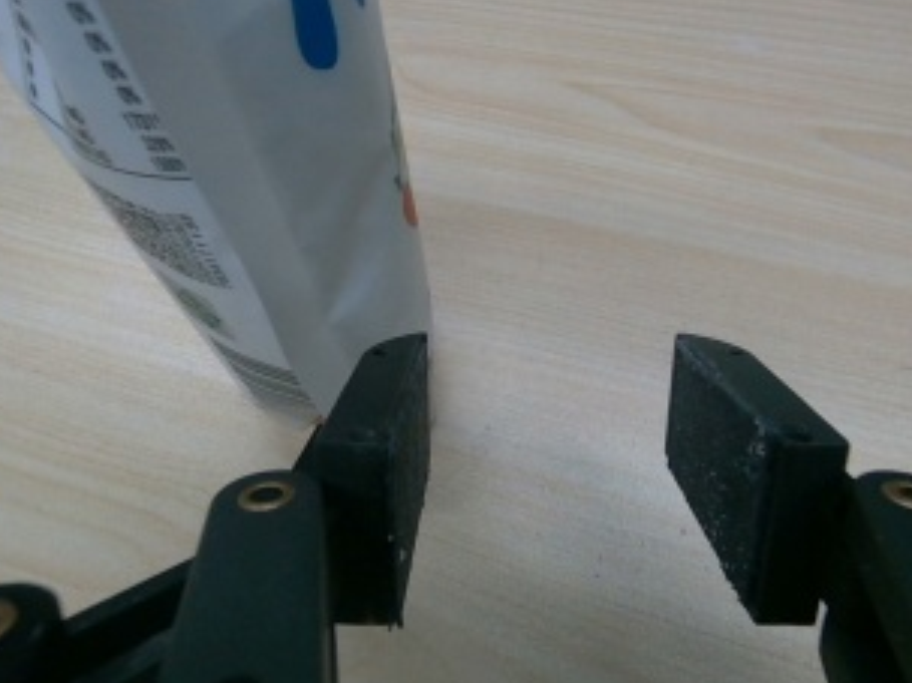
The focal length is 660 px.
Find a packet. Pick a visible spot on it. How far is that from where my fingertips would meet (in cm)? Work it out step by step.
Where the fingertips would meet: at (547, 380), depth ≈ 11.2 cm
Packet: at (206, 88), depth ≈ 6.9 cm
Forward = object depth - fingertip depth = 6.9 - 11.2 = -4.3 cm
Right of the fingertips ≈ -4.0 cm
Down from the fingertips ≈ -3.4 cm
Distance = √(forward² + right² + down²) = √((-4.3)² + (-4.0)² + (-3.4)²) = 6.8 cm
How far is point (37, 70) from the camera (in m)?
0.076
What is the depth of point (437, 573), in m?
0.138
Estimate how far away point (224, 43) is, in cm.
6.7
